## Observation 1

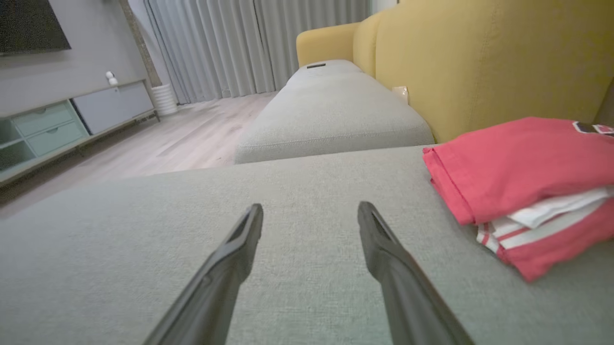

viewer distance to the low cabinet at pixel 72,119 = 1.84 m
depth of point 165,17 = 3.15 m
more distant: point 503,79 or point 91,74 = Point 91,74
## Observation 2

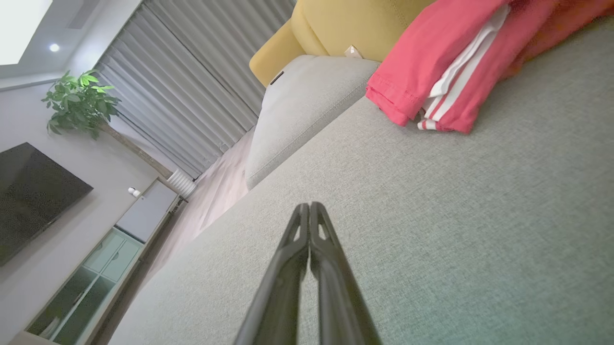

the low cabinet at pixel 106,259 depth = 1.94 m
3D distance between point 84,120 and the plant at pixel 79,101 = 0.23 m
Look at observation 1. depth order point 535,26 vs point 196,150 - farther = Point 196,150
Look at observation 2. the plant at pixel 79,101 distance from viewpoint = 2.58 m
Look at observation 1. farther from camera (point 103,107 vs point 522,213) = Point 103,107
